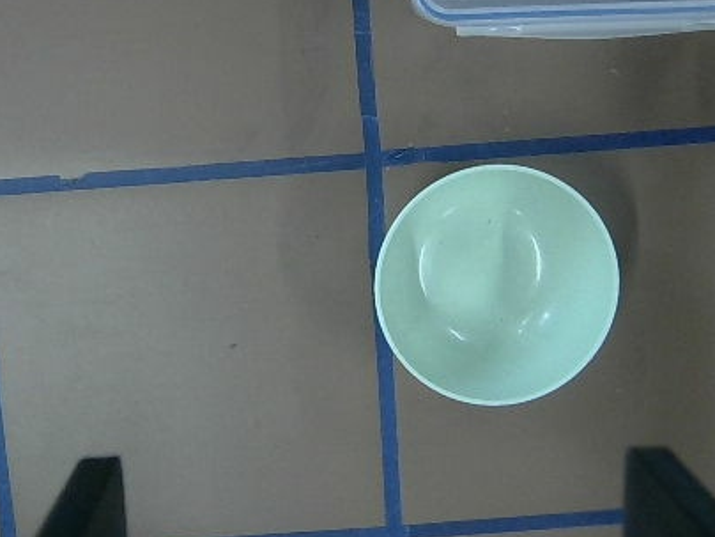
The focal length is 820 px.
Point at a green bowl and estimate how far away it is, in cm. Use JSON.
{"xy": [499, 266], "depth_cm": 49.7}
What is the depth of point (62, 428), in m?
0.514
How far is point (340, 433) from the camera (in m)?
0.515
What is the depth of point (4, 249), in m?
0.501
